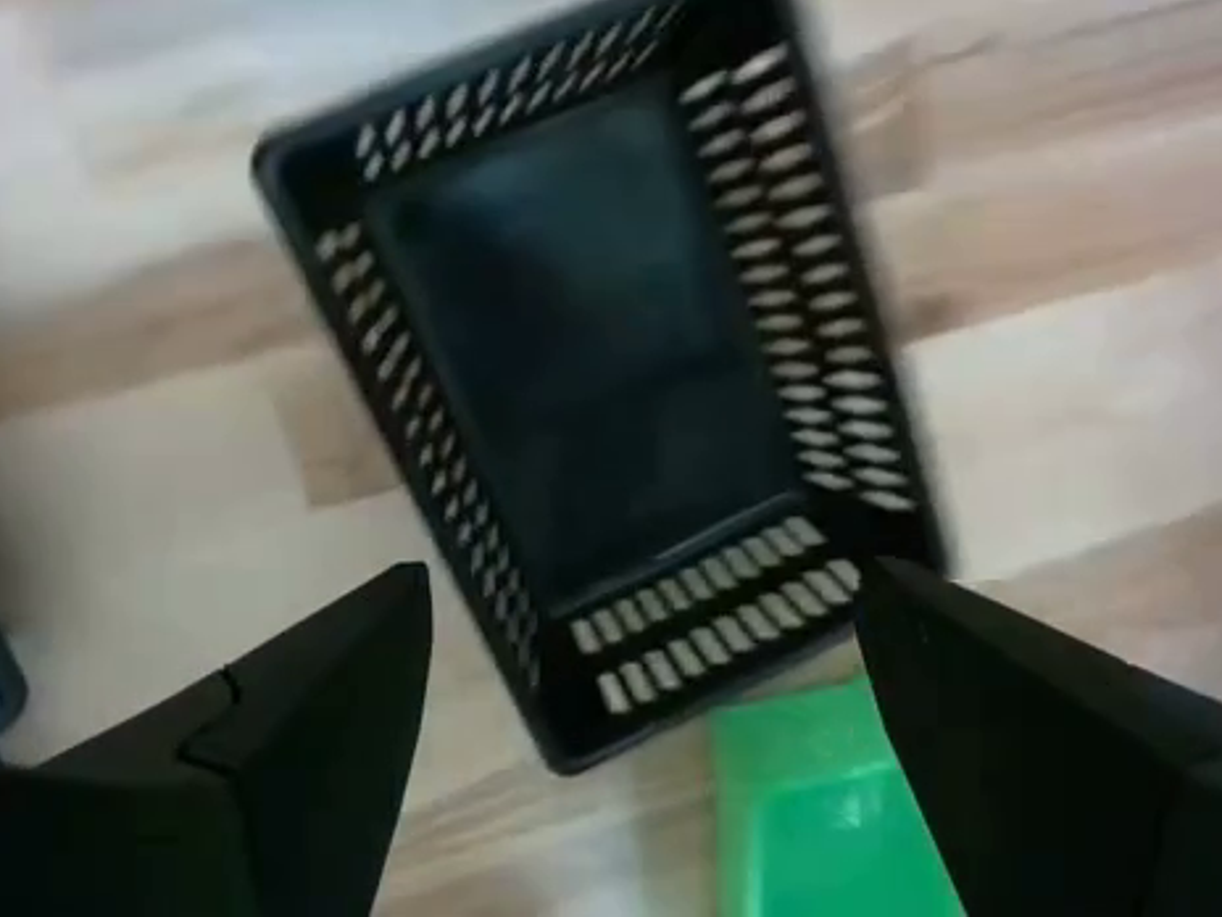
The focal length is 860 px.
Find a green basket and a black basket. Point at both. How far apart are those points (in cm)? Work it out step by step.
Green basket: at (825, 839), depth ~ 30.3 cm
Black basket: at (562, 214), depth ~ 22.4 cm
Difference across the image ~ 22.1 cm
Depth difference = 30.3 - 22.4 = 7.9 cm
Distance = sqrt(difference across the image**2 + depth difference**2) = sqrt(22.1**2 + 7.9**2) = 23.5 cm
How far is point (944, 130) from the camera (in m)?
0.243
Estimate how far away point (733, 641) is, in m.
0.228
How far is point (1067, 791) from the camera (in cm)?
6.7
